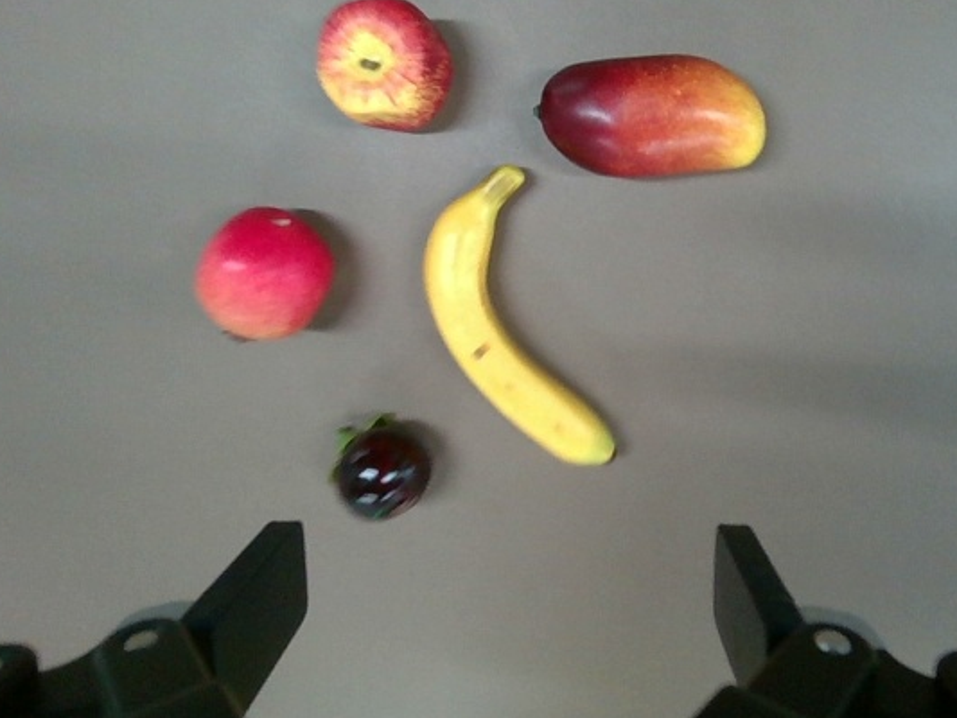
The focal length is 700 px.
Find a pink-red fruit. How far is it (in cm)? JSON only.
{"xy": [266, 273], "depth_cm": 39.9}
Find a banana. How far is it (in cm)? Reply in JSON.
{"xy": [467, 309], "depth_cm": 41.4}
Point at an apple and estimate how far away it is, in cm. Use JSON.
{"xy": [386, 61], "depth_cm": 36.5}
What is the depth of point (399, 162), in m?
0.438
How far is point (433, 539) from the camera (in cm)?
48.8
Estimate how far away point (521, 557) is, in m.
0.481
